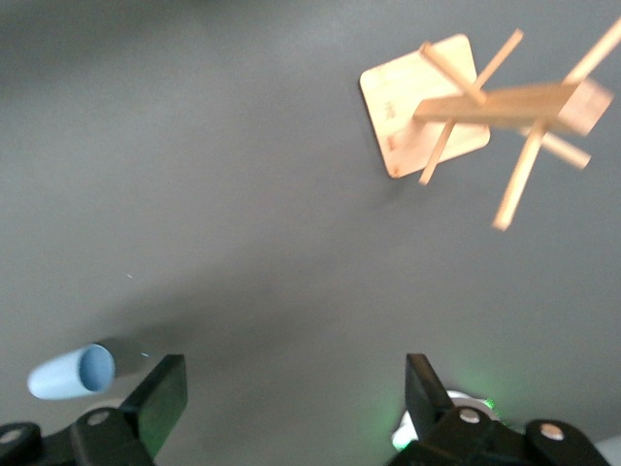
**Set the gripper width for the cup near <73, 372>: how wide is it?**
Approx. 2.9 in

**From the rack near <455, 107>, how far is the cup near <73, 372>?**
Approx. 25.7 in

